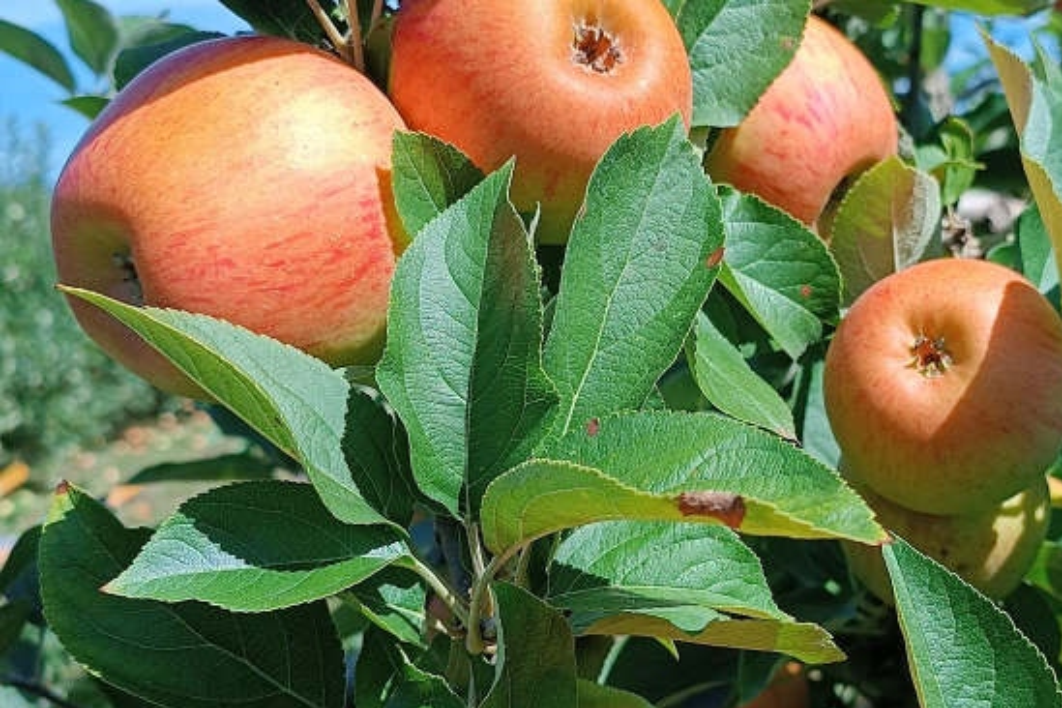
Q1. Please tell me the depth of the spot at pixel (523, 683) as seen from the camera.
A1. 408 millimeters

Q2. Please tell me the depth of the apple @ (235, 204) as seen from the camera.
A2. 413 millimeters

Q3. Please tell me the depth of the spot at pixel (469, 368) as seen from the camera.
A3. 404 millimeters

